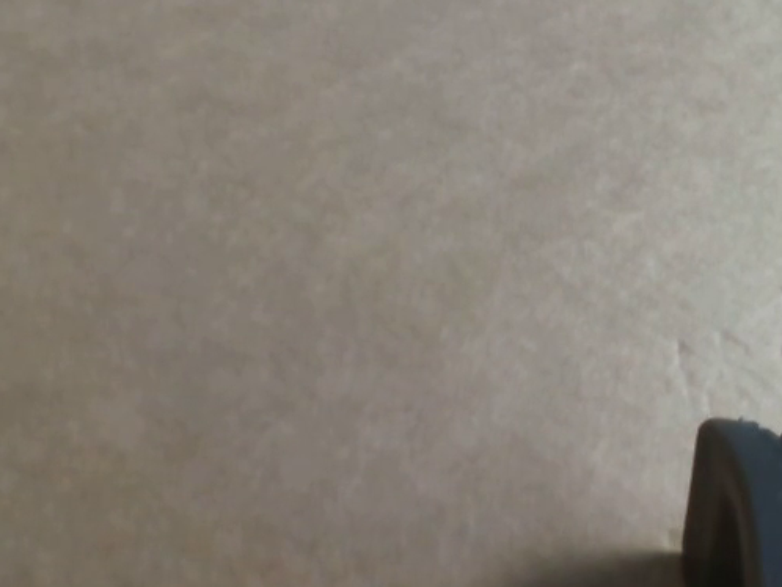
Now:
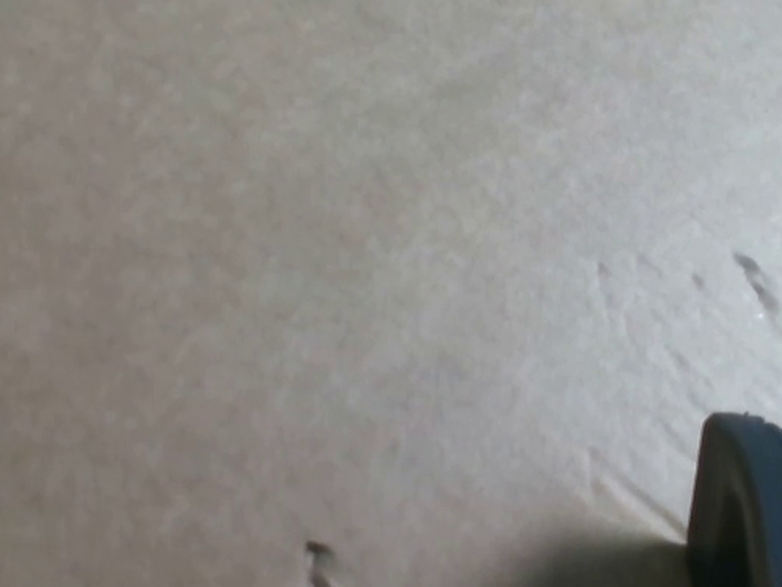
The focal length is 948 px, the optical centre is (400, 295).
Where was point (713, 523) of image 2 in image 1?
on the gripper
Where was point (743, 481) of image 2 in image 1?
on the gripper
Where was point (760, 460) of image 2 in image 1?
on the gripper
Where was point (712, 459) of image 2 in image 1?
on the gripper
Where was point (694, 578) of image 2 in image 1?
on the gripper
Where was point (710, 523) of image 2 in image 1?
on the gripper
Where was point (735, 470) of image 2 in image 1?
on the gripper
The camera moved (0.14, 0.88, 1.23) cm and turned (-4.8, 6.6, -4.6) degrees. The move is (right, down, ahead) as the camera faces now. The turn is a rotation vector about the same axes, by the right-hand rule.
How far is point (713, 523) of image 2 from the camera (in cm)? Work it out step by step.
Match in image 1: it moves with the camera, so can't triangulate
Depth by eye ≈ 10.7 cm
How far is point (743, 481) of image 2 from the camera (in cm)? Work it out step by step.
Match in image 1: it moves with the camera, so can't triangulate
Depth by eye ≈ 9.7 cm
